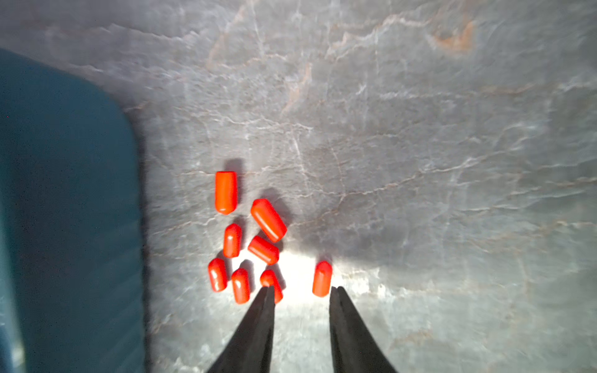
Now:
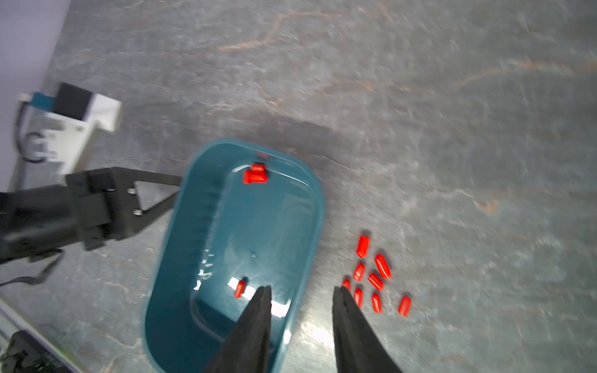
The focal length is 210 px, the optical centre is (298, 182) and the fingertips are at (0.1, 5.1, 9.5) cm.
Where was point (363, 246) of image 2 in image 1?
[224, 192]
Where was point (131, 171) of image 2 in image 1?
out of view
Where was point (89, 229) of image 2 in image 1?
out of view
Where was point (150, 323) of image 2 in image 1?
out of view
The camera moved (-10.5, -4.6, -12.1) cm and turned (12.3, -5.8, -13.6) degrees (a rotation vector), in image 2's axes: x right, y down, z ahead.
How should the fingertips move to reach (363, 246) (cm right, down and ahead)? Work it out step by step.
Match in image 1: (224, 192)
Lens distortion: small
With the camera's turn undone = (224, 192) rotated by (-12.3, 5.8, 13.6) degrees = (240, 222)
Parallax in x = 240 - 363 = -123 px
Pixels from centre = 240 - 298 = -58 px
Depth = (focal length * move right - pixels from centre * move ahead) / parallax = (210 * (-10.5) - (-58) * (-12.1)) / (-123) = (-2205 - 701.8) / (-123) = -2906.8 / (-123) = 23.6 cm
Right of the camera ~ 7.2 cm
Down from the camera ~ 6.7 cm
From the fingertips = (right, down, depth) - fingertips = (7.2, 6.7, 23.6) - (0.1, 5.1, 9.5) = (7.1, 1.6, 14.1) cm
If I closed now, would that point be between the fingertips? no
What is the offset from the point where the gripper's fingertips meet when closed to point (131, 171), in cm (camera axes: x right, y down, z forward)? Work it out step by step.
Match in image 1: out of view, so can't triangulate
Depth by eye ~ 21.5 cm
Right of the camera ~ -17.3 cm
Down from the camera ~ -1.0 cm
From the fingertips = (right, down, depth) - fingertips = (-17.3, -1.0, 21.5) - (0.1, 5.1, 9.5) = (-17.4, -6.1, 12.0) cm
If I closed now, would that point be between the fingertips? no
